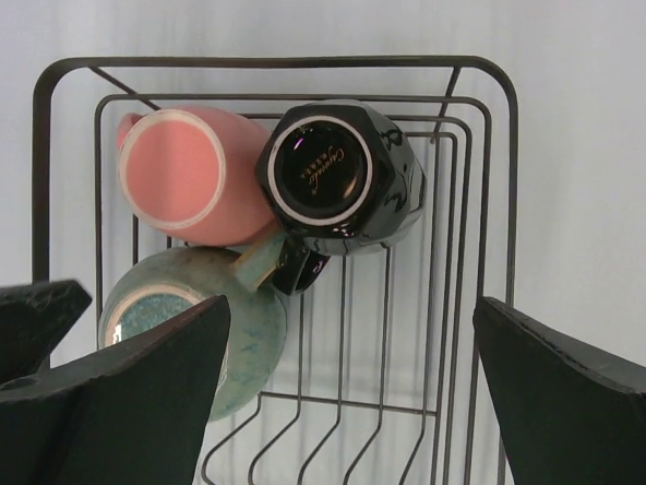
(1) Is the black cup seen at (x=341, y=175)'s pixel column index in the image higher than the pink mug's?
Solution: Yes.
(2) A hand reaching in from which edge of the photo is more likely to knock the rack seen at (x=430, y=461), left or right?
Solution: Right.
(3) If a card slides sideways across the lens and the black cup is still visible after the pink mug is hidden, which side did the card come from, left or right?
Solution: Left.
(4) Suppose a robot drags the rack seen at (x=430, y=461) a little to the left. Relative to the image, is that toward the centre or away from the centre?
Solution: Toward the centre.
